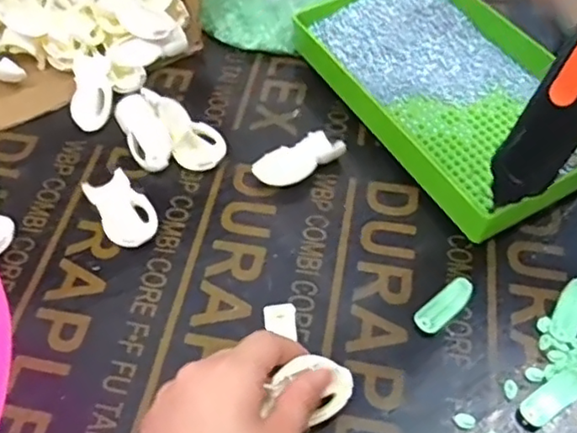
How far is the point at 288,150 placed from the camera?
46.3 cm

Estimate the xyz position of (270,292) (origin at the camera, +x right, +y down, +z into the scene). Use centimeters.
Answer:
(-1.2, 4.9, 40.8)

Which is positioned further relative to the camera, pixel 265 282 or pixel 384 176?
pixel 384 176

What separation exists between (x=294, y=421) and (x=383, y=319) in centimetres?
11.0

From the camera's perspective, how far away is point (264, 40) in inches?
21.09

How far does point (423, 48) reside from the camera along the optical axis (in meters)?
0.513

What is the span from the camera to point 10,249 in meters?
0.428

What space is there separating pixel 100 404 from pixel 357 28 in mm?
349

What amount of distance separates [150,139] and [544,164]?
0.274 metres

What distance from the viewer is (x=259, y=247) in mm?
428

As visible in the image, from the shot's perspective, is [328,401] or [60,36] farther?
[60,36]

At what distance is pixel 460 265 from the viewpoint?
1.371 feet

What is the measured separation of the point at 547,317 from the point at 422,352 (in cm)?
8.2

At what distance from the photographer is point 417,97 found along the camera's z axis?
49.0cm

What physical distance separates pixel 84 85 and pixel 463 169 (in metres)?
0.298

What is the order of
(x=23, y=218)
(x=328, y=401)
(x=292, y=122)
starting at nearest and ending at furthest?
(x=328, y=401), (x=23, y=218), (x=292, y=122)

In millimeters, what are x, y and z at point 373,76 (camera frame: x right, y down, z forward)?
(68, -112, 498)

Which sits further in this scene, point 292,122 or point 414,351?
point 292,122

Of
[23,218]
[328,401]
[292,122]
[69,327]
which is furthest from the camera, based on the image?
[292,122]

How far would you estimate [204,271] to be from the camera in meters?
0.417

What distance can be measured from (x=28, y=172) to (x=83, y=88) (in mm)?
80

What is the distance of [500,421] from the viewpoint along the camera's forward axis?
1.172 feet

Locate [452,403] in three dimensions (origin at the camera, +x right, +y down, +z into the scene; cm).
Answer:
(9.4, 10.7, 36.3)
